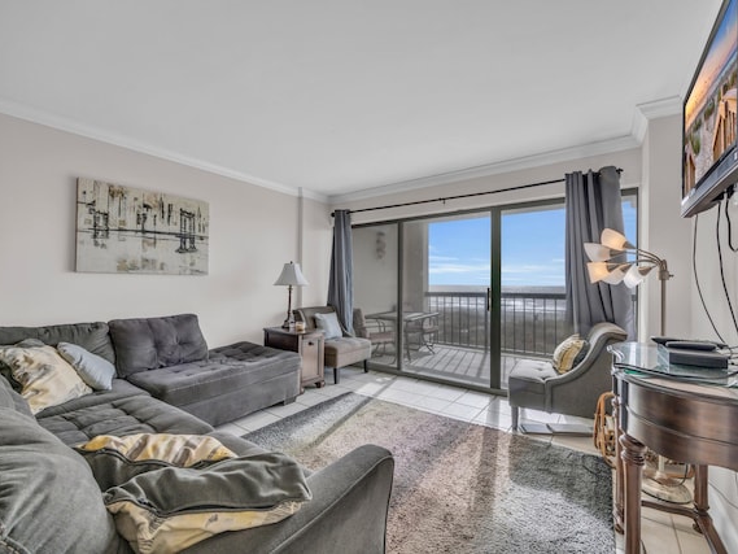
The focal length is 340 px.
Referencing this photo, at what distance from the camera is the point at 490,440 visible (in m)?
2.56

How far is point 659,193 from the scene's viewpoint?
7.60ft

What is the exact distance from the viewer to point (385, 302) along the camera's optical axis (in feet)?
15.7

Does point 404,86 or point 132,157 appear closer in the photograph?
point 404,86

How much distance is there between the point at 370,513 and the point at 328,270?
13.5 feet

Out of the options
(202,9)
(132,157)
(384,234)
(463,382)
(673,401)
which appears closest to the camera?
(673,401)

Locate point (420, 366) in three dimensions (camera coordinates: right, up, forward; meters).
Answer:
(0.71, -1.19, 4.45)

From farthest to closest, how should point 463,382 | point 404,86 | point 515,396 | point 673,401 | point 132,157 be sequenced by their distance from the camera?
point 463,382 → point 132,157 → point 515,396 → point 404,86 → point 673,401

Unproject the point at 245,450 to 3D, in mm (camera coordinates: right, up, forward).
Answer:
(-533, -762, 1512)

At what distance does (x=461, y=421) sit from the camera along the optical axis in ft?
9.67

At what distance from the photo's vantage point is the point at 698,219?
2003 millimetres

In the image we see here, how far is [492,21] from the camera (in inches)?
64.8

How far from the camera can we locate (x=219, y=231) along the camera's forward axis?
151 inches

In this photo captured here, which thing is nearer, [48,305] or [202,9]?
[202,9]

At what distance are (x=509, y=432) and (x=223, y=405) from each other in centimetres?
231

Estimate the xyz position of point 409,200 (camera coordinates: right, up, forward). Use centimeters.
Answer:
(53, 98, 432)

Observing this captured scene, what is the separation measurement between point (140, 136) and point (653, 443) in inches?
157

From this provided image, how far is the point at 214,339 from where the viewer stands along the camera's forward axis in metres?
3.79

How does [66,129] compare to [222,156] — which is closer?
[66,129]

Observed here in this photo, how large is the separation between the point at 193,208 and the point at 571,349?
378cm

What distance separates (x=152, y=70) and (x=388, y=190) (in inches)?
111

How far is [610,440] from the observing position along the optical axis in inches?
87.2

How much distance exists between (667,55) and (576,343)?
1983mm
